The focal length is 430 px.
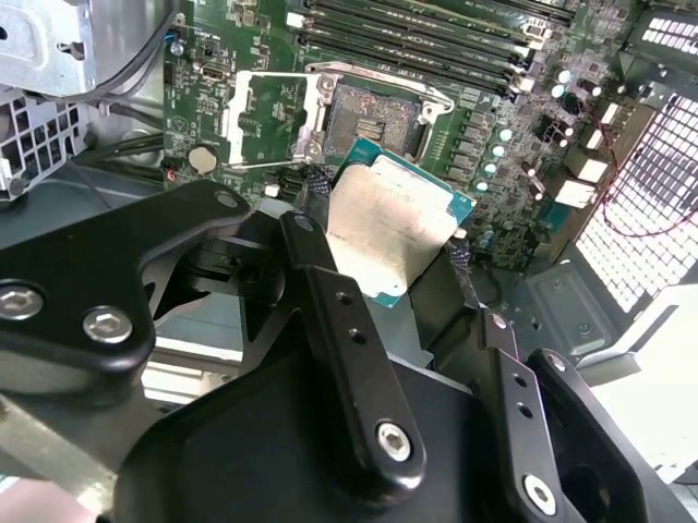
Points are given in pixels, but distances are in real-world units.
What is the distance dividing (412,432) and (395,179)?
8.8 centimetres

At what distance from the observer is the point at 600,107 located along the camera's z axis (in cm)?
28.5

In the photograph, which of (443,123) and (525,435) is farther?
(443,123)

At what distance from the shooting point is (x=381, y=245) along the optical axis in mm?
146

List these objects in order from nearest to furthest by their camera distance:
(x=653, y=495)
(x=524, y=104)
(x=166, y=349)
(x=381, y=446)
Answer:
(x=381, y=446), (x=653, y=495), (x=166, y=349), (x=524, y=104)

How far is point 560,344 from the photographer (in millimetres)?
268

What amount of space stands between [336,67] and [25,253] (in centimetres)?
24.9

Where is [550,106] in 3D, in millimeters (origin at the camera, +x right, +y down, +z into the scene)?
(138, -104, 292)

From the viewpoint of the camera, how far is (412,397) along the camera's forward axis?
0.080 meters

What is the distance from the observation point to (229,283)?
107mm

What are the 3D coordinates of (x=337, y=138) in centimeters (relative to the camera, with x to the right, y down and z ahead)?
(-0.7, -8.5, 30.6)

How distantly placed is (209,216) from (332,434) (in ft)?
0.180

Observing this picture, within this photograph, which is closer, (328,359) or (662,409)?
(328,359)

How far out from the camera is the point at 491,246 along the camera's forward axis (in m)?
0.358

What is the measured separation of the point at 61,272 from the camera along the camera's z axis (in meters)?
0.066

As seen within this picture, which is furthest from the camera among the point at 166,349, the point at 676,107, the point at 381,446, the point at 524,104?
the point at 524,104

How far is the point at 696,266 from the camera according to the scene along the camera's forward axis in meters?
0.209

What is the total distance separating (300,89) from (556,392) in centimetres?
25.1

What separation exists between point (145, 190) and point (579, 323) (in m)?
0.326

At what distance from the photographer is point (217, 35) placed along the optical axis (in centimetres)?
27.2

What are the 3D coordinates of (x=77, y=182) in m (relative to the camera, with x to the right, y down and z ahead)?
(-0.205, -0.059, 0.327)

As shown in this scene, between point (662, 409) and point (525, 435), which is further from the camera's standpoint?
point (662, 409)
